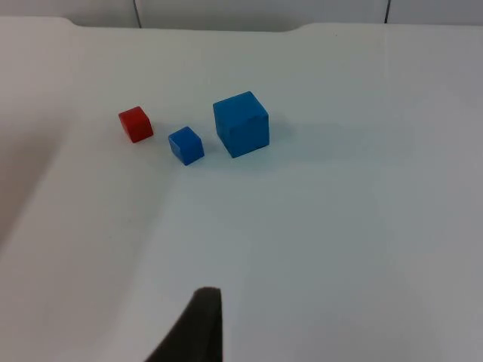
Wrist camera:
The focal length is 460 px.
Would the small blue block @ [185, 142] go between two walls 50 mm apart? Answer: Yes.
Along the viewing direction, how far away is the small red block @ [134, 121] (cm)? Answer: 56.0 cm.
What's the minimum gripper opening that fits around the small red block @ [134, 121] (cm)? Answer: 3.1 cm.
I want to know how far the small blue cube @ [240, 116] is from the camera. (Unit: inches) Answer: 20.4 in.
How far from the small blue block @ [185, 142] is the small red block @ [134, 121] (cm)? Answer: 7.8 cm.
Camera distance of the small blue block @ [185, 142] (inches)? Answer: 20.8 in.
